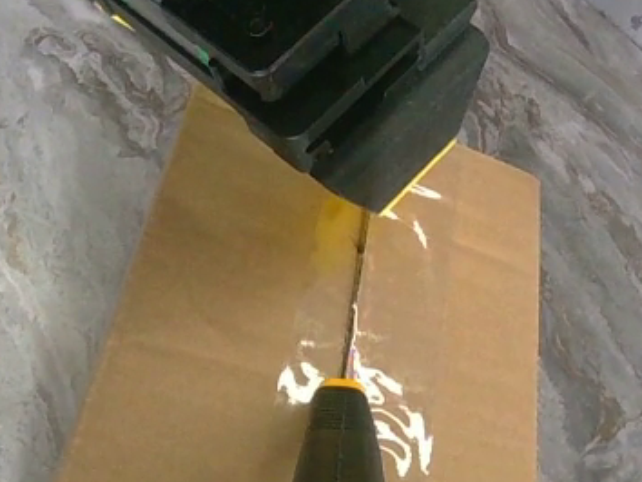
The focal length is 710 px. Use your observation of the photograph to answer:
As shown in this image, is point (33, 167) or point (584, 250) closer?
point (33, 167)

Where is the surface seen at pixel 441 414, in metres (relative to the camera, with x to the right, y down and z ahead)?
(0.035, 0.050, 0.201)

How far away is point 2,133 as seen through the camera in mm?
390

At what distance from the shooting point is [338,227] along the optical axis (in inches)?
8.56

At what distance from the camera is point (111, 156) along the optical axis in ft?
1.33

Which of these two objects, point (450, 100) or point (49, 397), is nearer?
point (450, 100)

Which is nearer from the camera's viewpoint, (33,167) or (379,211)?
(379,211)

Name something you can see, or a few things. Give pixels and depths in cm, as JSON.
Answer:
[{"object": "express box", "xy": [236, 368], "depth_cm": 18.7}, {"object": "black-and-yellow utility knife", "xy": [338, 461], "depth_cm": 9.3}]

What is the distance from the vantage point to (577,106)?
22.56 inches

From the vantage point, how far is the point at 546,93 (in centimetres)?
56.7

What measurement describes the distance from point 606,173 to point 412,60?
420mm

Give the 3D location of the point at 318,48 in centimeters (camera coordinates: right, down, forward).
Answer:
(-0.1, -4.2, 15.5)

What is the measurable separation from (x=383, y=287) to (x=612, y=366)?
303mm

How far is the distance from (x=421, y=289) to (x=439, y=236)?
2.2 centimetres

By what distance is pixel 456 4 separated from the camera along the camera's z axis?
0.587ft

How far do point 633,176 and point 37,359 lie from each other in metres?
0.45

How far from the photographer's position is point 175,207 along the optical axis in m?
0.20

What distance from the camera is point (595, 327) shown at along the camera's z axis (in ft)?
1.53
